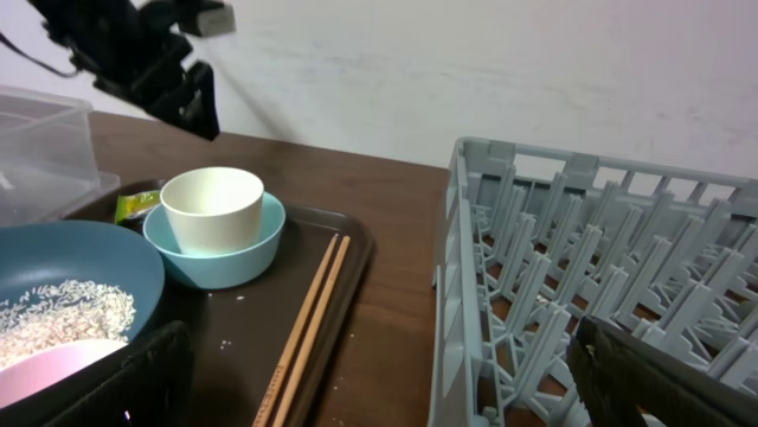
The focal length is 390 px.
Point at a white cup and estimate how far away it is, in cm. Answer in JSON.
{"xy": [211, 197], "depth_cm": 32.9}
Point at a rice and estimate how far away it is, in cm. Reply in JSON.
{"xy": [69, 312], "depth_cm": 28.6}
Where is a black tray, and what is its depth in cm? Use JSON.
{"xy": [251, 322], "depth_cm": 30.5}
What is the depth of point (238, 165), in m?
0.550
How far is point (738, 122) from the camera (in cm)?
51.1
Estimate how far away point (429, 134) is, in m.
0.595
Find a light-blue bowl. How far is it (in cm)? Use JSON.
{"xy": [204, 272], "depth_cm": 30.0}
